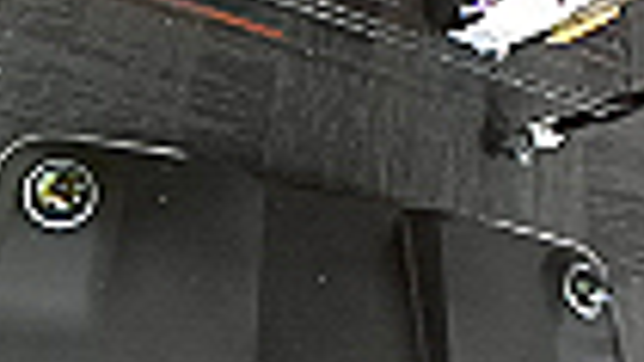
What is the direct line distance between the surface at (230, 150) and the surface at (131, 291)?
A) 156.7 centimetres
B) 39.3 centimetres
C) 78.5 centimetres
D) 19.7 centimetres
B
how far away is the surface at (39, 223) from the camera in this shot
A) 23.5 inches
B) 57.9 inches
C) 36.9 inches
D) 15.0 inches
D
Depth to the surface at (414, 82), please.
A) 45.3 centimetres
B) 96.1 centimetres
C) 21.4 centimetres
B
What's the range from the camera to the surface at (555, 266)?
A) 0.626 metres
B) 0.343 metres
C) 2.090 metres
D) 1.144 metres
A
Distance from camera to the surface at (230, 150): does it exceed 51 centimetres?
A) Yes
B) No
A
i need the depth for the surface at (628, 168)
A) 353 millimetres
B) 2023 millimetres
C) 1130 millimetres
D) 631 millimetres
C
